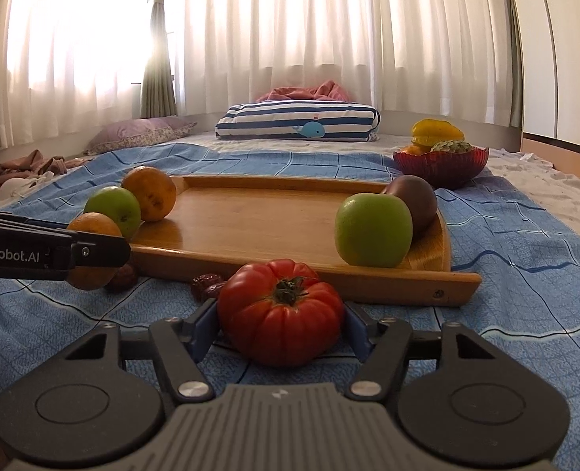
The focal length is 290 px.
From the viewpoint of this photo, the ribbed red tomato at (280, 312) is 4.7 in away.
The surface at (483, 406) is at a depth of 1.7 in.
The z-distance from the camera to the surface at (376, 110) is 43.8 in.
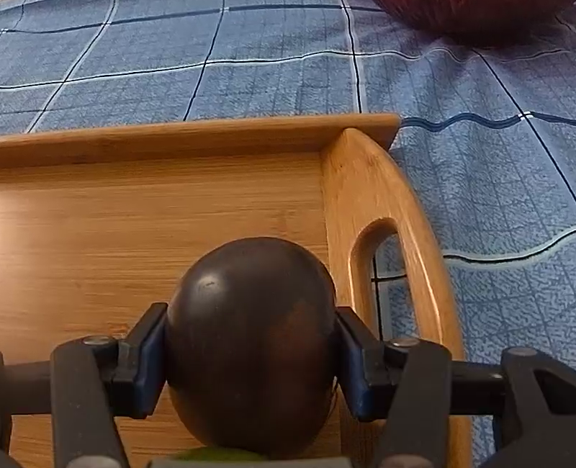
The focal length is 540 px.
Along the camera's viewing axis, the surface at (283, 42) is 15.7 in out.
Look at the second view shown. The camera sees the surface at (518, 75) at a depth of 14.0 in.
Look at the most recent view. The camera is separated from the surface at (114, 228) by 9.8 in.
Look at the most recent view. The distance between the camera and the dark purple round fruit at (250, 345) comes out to 4.4 in.
